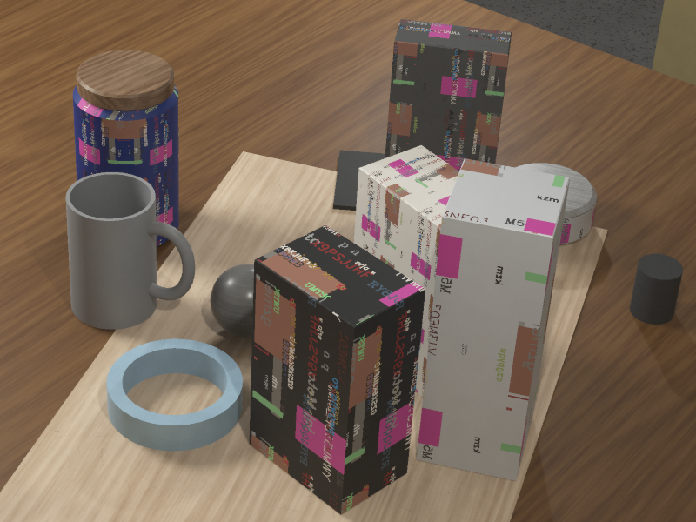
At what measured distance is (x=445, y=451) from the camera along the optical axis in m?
1.186

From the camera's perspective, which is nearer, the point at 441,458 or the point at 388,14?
the point at 441,458

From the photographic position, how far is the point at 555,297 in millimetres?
1366

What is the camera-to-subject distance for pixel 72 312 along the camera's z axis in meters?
1.317

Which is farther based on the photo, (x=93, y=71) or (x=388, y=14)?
(x=388, y=14)

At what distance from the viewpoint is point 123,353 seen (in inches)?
50.28

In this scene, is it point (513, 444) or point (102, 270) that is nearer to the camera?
point (513, 444)

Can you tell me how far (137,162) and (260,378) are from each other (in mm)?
259

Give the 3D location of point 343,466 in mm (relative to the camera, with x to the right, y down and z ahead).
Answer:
(-3, 137, 1122)

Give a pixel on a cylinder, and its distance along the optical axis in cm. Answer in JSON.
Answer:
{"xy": [656, 289], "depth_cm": 132.7}

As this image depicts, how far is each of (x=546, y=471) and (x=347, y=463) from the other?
6.36 inches

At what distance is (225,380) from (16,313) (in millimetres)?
194

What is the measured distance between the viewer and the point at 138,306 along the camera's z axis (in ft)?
4.259

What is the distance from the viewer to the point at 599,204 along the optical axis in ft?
4.878

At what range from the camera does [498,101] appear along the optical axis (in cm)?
132.5

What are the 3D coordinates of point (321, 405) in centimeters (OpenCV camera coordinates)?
(-1.8, 9.6, 111.4)

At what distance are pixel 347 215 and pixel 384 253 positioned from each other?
0.221m

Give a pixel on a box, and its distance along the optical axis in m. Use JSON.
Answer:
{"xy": [334, 366], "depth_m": 1.085}

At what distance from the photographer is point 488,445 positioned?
1.172 m
